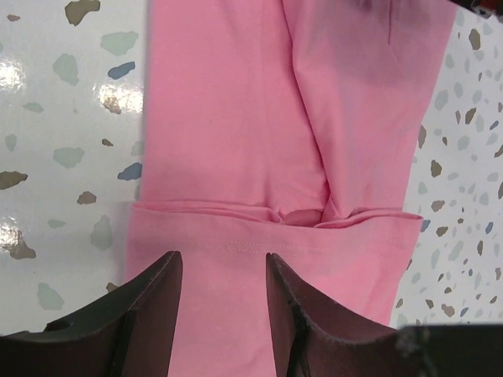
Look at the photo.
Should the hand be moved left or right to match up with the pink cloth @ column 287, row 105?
To grasp the pink cloth @ column 287, row 105, the jaws have to slide right.
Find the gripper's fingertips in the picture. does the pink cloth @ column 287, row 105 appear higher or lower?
The pink cloth @ column 287, row 105 is higher in the picture.
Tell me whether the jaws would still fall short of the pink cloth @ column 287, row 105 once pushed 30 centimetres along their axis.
nope
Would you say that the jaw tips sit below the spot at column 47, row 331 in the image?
Nope.
